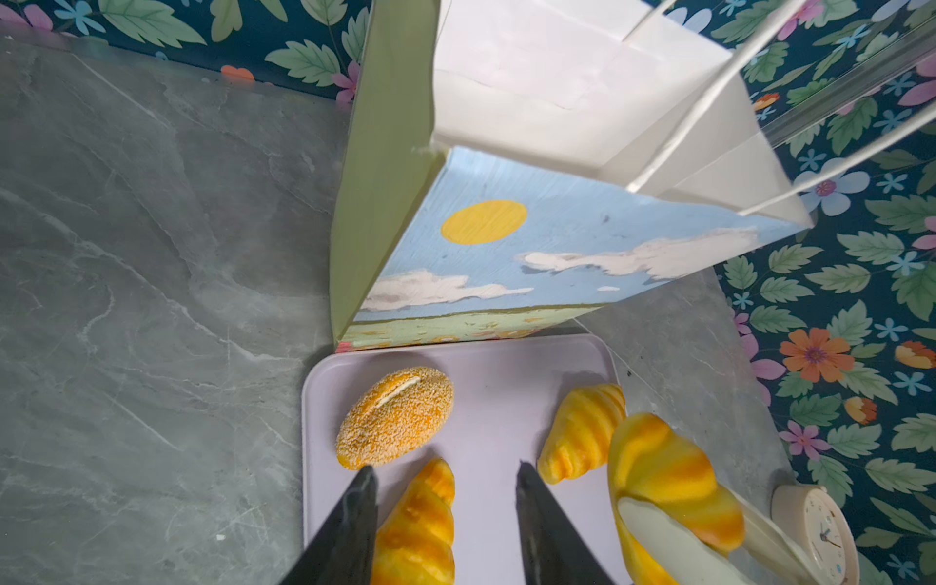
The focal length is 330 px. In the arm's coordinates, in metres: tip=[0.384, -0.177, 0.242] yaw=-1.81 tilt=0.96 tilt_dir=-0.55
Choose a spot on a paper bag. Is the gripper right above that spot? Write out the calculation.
Paper bag: at (506, 254)
Where the gripper would land: (338, 467)
Offset right in the image: about 0.031 m
Offset up in the image: about 0.083 m
Image right, in the arm's axes = (cos(yaw), sin(yaw)) = (cos(-1.81), sin(-1.81)) = (-0.237, -0.972)
Image up, in the arm's axes = (-sin(yaw), cos(yaw)) = (0.972, -0.237)
Move = offset right * image right + offset up * image up = 0.031 * (-0.237, -0.972) + 0.083 * (0.972, -0.237) = (0.073, -0.050) m
Target = tip + move = (0.384, -0.177) + (0.073, -0.050) = (0.457, -0.227) m
Length of the move = sqrt(0.073^2 + (-0.050)^2) = 0.088 m
Lined up (within 0.02 m)? 0.088 >= 0.02, so no
